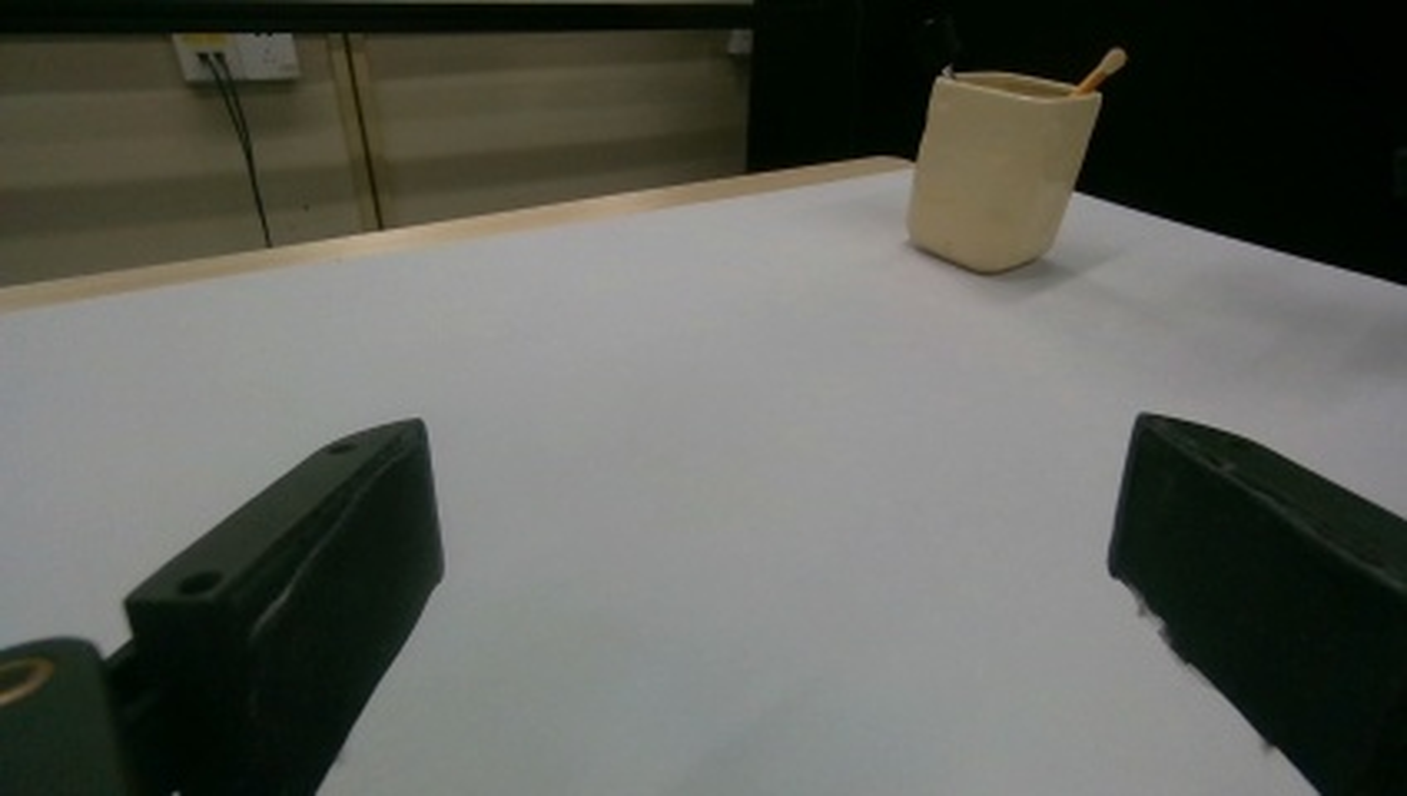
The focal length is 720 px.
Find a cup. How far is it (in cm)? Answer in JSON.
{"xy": [1010, 127], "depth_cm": 42.1}
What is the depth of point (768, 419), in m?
0.315
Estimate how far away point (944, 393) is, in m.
0.344
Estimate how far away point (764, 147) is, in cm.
153.9
